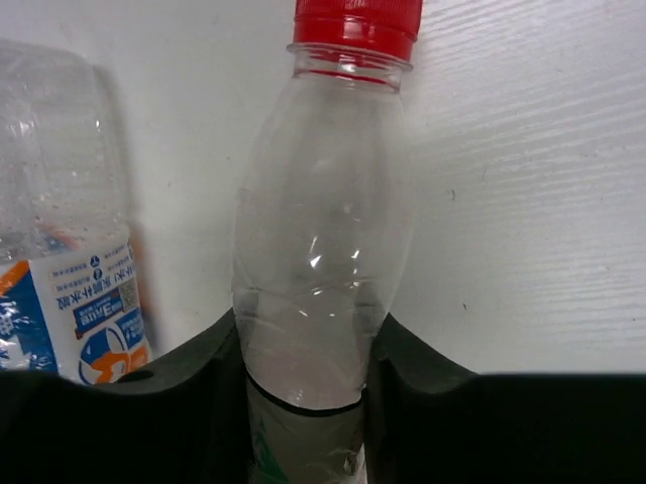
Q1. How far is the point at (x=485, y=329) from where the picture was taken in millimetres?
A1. It's roughly 152 mm from the lens.

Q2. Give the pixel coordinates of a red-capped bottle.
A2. (x=323, y=252)

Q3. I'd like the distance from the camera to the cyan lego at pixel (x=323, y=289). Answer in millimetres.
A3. I can't spot any cyan lego.

